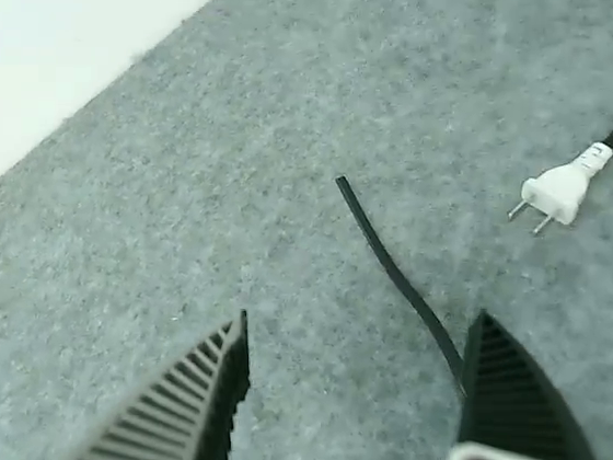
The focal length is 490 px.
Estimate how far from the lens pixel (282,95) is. Close to 12.6 in.
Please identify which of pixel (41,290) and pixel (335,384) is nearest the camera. Going with pixel (335,384).
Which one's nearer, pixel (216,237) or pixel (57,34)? Pixel (216,237), it seems.
